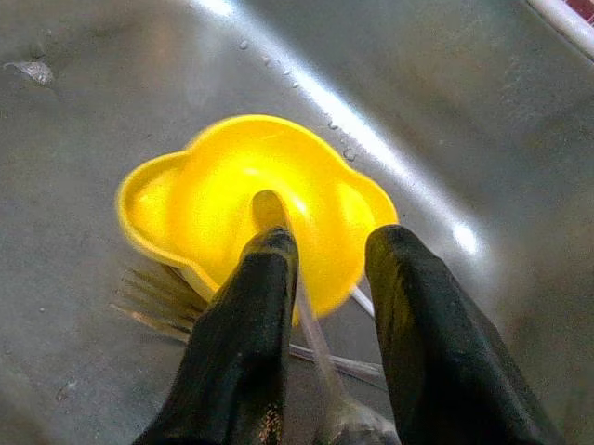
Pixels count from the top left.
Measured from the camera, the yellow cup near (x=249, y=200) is 7.9 in away.
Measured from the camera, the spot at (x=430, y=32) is 8.8 in away.
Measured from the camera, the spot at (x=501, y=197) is 10.2 in away.
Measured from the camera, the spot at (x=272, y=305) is 2.6 in away.
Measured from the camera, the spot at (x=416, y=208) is 11.3 in away.
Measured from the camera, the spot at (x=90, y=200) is 7.7 in away.
